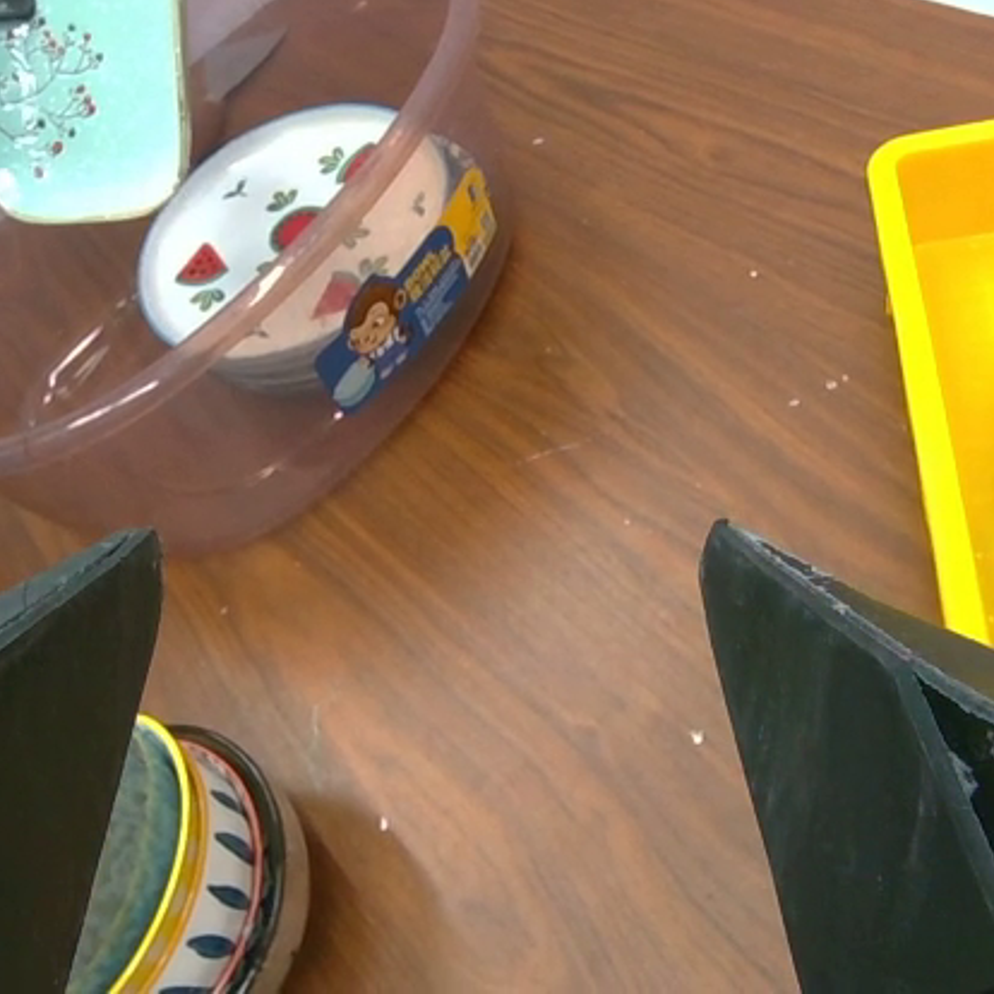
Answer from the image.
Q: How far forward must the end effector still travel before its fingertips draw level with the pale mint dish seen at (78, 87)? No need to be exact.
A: 32 cm
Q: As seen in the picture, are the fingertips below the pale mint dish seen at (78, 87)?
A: yes
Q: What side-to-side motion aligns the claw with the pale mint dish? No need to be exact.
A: left: 17 cm
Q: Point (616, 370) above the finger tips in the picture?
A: yes
